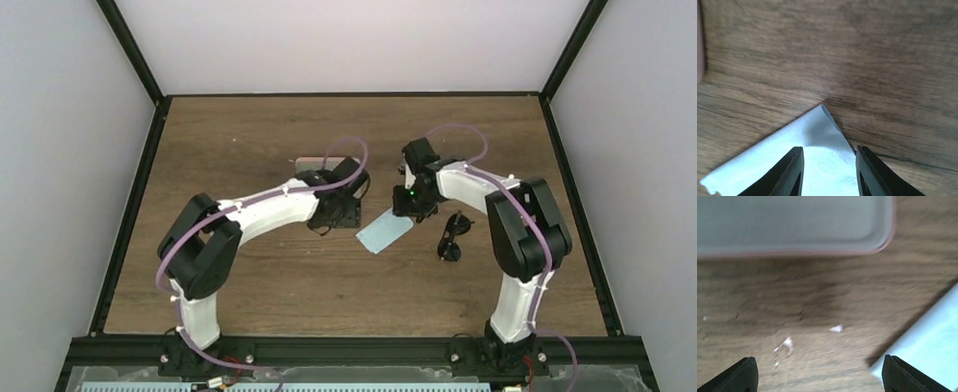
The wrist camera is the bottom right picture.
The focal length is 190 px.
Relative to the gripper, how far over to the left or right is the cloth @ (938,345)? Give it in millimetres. 95 mm right
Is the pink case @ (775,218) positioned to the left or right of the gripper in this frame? Left
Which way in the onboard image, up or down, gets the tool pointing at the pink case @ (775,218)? Up
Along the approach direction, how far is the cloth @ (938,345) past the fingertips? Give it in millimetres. 46 mm
